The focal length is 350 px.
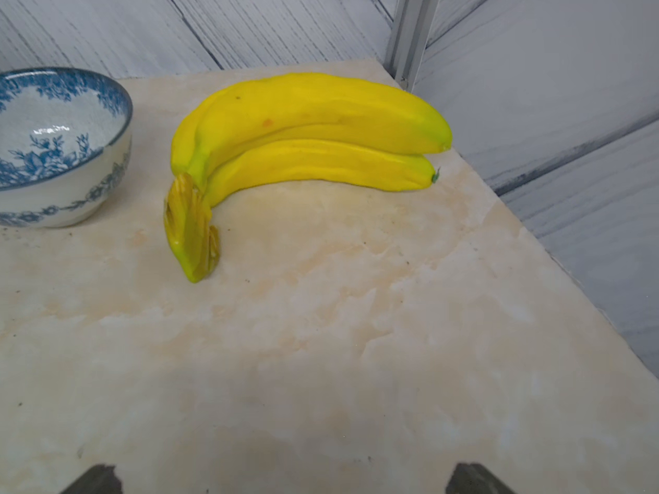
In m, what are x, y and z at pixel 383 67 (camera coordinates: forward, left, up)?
(0.444, -0.061, 0.199)

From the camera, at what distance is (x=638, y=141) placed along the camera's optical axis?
265 millimetres

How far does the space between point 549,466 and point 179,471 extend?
166mm

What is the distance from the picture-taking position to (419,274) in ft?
0.749

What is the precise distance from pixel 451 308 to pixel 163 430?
0.547 feet

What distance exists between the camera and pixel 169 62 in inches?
14.05

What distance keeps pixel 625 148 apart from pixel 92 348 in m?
0.356

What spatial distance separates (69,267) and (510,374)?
0.829 ft

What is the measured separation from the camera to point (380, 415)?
0.550 ft

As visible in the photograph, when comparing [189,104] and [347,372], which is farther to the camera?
[189,104]

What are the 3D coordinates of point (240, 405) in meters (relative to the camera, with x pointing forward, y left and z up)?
(0.158, 0.043, -0.070)

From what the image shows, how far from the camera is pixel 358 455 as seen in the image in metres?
0.155

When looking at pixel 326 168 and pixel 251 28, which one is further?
pixel 251 28

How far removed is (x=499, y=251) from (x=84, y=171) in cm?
25.8

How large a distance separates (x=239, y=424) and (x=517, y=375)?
0.480ft

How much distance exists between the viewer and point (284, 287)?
0.668 ft

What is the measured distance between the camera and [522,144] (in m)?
0.337

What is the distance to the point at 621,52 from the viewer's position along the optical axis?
271 mm

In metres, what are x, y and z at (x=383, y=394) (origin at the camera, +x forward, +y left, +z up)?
(0.175, -0.026, -0.069)

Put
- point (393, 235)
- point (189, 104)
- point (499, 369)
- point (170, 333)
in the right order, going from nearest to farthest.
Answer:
point (170, 333), point (499, 369), point (393, 235), point (189, 104)

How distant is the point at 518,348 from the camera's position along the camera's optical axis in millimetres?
206

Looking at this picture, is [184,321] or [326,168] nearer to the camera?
[184,321]

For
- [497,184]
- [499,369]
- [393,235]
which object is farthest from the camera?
[497,184]
